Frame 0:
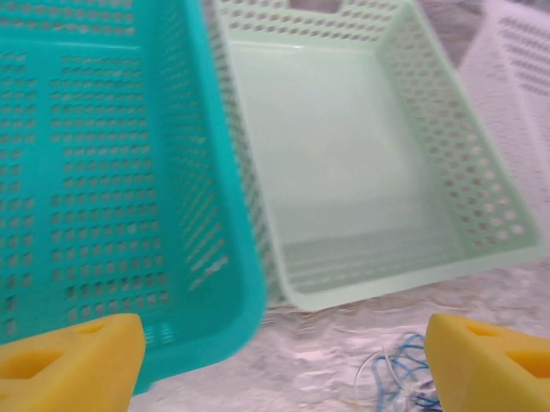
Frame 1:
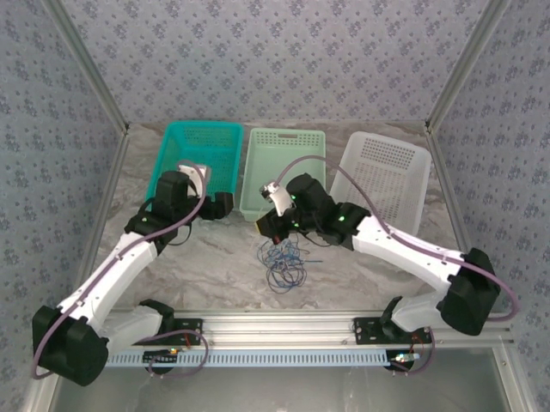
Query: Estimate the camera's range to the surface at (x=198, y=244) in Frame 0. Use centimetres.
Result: About 23.7cm.
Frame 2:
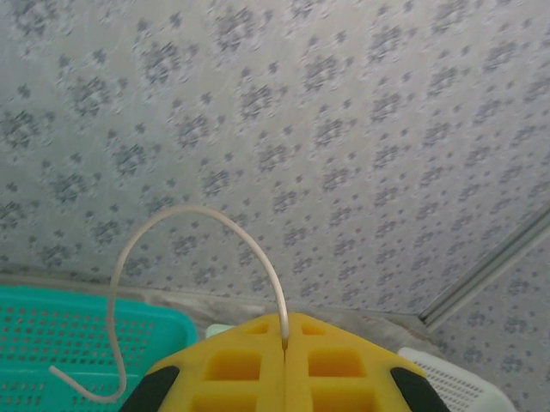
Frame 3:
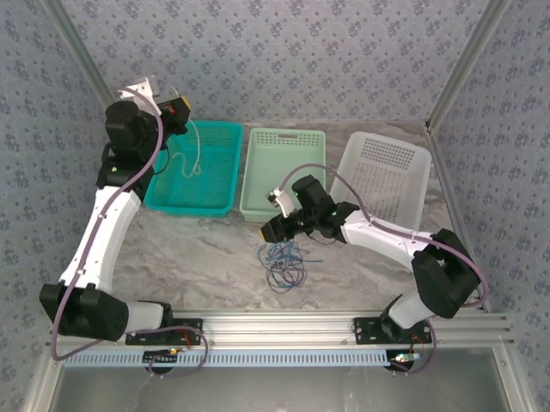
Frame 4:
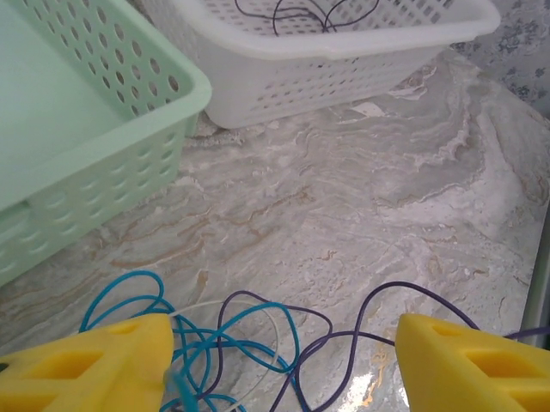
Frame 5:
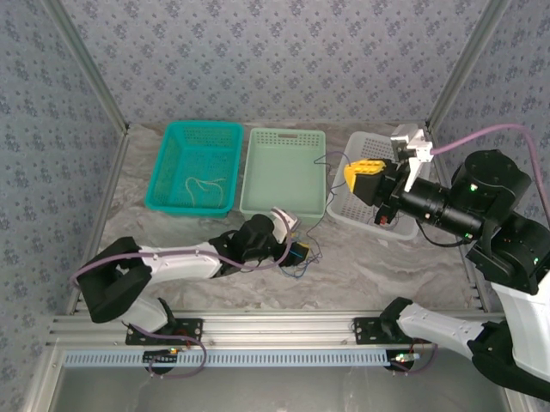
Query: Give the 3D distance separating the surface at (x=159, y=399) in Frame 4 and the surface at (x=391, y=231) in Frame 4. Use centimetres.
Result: approx 21.1cm
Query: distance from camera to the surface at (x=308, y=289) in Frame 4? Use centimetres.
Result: It's 21.6cm away.
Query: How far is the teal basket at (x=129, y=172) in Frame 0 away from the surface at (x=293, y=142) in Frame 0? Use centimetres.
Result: I'd say 16.7cm.
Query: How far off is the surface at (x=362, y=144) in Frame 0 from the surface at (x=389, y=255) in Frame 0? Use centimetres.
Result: I'd say 13.3cm.
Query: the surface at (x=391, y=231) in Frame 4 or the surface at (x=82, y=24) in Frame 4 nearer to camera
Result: Closer: the surface at (x=82, y=24) in Frame 4
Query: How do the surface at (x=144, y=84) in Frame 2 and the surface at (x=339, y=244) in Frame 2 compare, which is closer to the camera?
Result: The surface at (x=144, y=84) in Frame 2 is in front.
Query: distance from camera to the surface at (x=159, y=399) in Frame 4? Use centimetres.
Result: Around 8.8cm.
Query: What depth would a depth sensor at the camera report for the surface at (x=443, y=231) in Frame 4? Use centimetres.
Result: The depth is 27.8cm.
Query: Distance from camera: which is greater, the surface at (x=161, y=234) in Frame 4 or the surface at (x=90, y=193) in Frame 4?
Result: The surface at (x=161, y=234) in Frame 4 lies farther out.
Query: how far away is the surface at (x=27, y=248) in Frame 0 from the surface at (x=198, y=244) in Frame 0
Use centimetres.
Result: It comes to 12.9cm.
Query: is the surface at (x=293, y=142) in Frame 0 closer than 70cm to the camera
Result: Yes.
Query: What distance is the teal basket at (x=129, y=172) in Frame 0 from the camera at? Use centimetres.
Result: That's 29.2cm.
